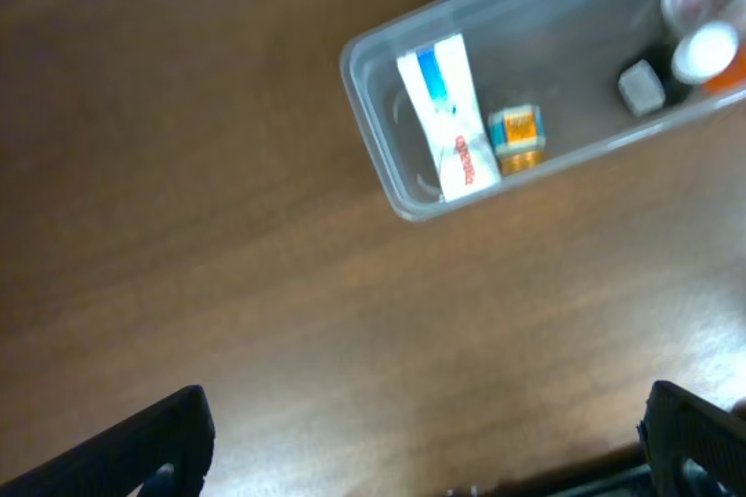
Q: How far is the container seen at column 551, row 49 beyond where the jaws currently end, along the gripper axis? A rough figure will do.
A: About 36 centimetres
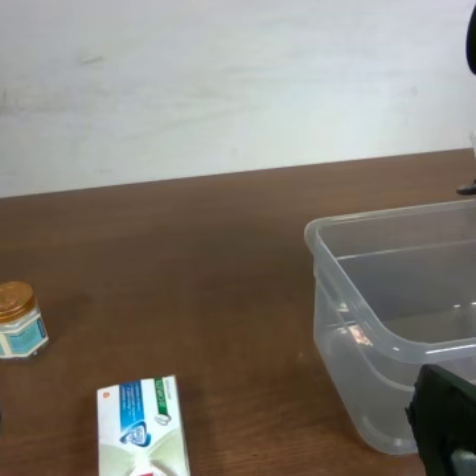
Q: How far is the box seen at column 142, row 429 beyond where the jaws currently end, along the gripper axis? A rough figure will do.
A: About 10 centimetres
